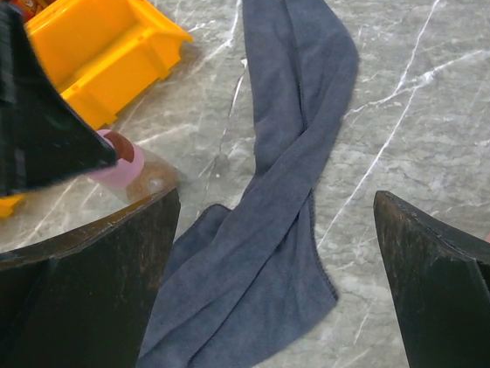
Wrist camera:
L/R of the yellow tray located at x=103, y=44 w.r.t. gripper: Left.
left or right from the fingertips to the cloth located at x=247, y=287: Left.
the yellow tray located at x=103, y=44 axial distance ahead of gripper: 0.340 m.
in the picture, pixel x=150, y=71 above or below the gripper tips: Above.
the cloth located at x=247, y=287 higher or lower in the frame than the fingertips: Lower.
